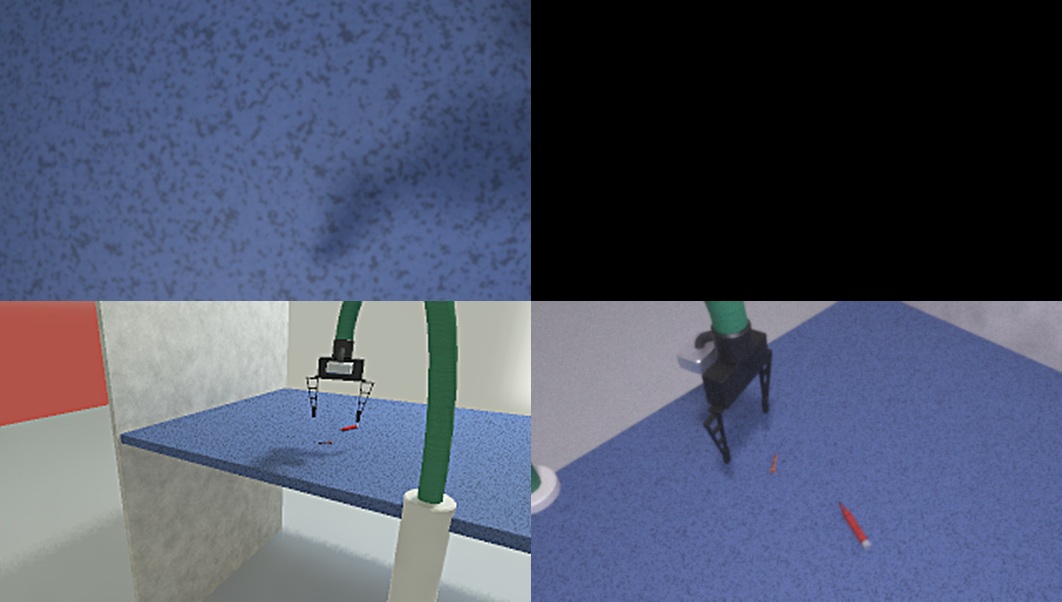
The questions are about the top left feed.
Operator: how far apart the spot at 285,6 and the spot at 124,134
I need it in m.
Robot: 0.097m
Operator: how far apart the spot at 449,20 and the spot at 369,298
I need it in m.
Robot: 0.128m
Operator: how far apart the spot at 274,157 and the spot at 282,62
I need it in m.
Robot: 0.043m
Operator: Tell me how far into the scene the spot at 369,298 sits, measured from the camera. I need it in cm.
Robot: 20.3cm
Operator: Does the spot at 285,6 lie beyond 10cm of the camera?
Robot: Yes
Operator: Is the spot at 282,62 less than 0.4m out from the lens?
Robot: Yes
